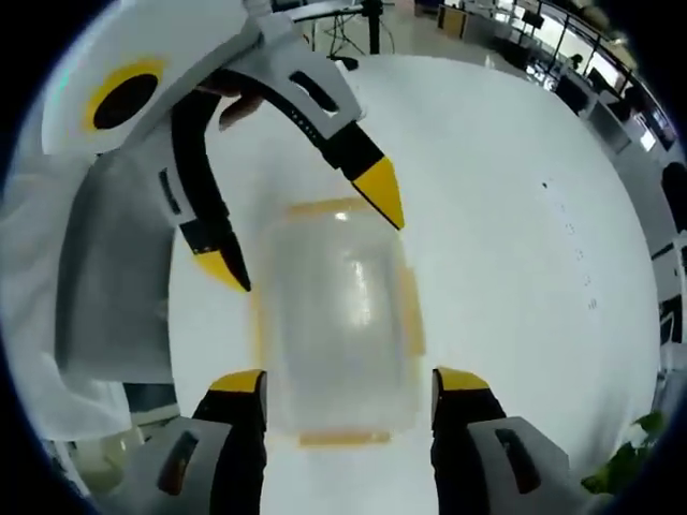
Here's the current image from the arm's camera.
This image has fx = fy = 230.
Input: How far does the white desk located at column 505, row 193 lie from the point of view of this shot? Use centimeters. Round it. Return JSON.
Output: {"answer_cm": 25}
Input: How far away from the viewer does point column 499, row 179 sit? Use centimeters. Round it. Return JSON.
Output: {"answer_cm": 26}
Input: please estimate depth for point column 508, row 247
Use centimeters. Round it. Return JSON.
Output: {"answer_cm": 22}
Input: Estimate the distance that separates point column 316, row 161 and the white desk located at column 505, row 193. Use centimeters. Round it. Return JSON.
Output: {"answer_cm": 26}
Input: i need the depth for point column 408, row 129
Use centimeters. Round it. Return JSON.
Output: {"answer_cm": 29}
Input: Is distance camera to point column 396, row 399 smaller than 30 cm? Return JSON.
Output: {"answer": true}
